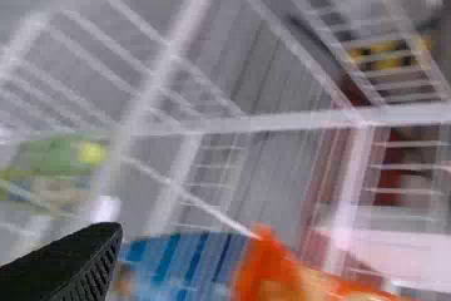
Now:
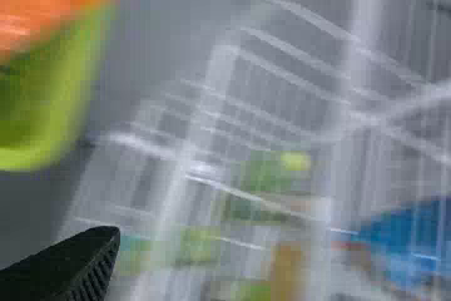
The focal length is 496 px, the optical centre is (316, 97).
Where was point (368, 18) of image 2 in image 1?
[170, 60]
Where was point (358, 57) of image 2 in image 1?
[145, 100]
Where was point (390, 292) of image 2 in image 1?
out of view
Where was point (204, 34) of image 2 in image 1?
out of view
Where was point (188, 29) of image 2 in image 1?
out of view
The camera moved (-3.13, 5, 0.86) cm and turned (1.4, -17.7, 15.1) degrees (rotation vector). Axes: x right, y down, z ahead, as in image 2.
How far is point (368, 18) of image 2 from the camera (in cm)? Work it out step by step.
Same point in image 1: (170, 60)
Lens distortion: small
Without the rotation = (170, 60) rotated by (-1.4, 17.7, -15.1) degrees = (323, 91)
Parallax in y = 91 - 18 = 73 px
Pixels from centre = 91 - 97 = -6 px
Depth = (focal length × move down - pixels from centre × move ahead) / parallax = (496 × 5 - (-6) × 0.86) / 73 = (2480 - (-5.16)) / 73 = 2485.16 / 73 = 34.0 cm
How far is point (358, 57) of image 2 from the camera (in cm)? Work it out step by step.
Same point in image 1: (145, 100)
Lens distortion: small
Without the rotation = (145, 100) rotated by (-1.4, 17.7, -15.1) degrees = (311, 134)
Parallax in y = 134 - 57 = 77 px
Pixels from centre = 134 - 97 = 37 px
Depth = (focal length × move down - pixels from centre × move ahead) / parallax = (496 × 5 - 37 × 0.86) / 77 = (2480 - 31.82) / 77 = 2448.18 / 77 = 31.8 cm
